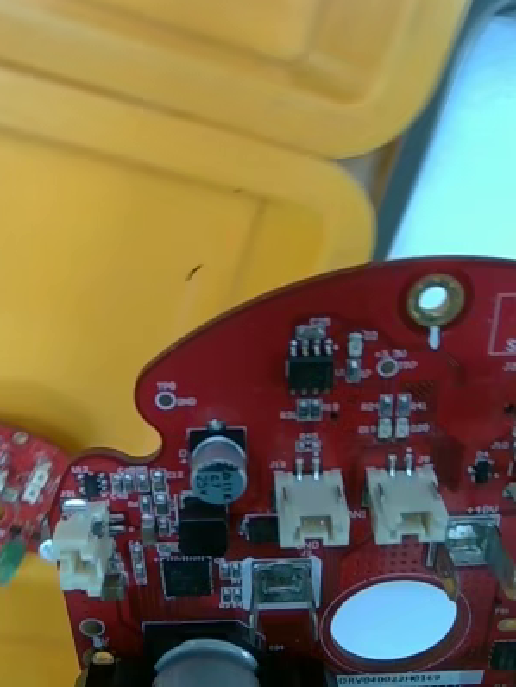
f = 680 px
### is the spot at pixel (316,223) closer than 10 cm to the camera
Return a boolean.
False

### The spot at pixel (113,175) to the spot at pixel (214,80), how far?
8.0 cm or so.

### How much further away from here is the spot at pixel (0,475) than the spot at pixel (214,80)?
About 10.0 cm.

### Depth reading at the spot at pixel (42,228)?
The depth is 25.4 cm.

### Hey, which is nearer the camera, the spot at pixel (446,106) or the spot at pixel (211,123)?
I'd say the spot at pixel (211,123).

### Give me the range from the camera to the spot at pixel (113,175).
Maybe 25.1 cm.

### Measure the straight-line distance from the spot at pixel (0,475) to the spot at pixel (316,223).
They're about 17.4 cm apart.

